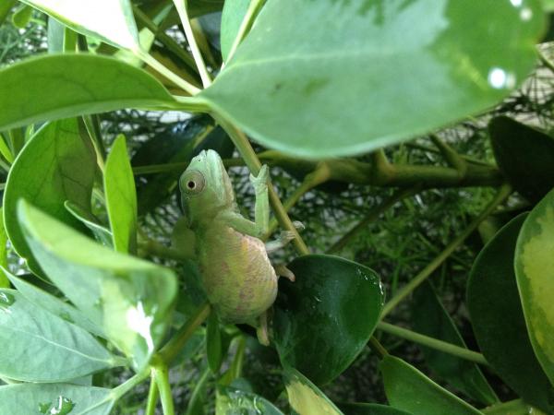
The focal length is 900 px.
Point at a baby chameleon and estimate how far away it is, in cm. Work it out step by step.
Position in the image: (231, 243)
Opposite edges: (203, 152), (262, 342)
Apparent size = √((262 − 203)² + (342 − 152)²) = 199 px
Real size ≈ 7.0 cm
Depth = focal length × real size ÷ apparent size = 900 × 7.0 ÷ 199 = 31.7 cm
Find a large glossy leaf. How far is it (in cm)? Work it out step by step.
Position in the image: (504, 319)
Opposite edges: (487, 243), (526, 400)
Apparent size = √((526 − 487)² + (400 − 243)²) = 162 px
Real size ≈ 5.4 cm
Depth = focal length × real size ÷ apparent size = 900 × 5.4 ÷ 162 = 30.0 cm
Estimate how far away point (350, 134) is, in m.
0.183
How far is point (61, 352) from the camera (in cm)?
27.6
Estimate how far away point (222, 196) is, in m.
0.331
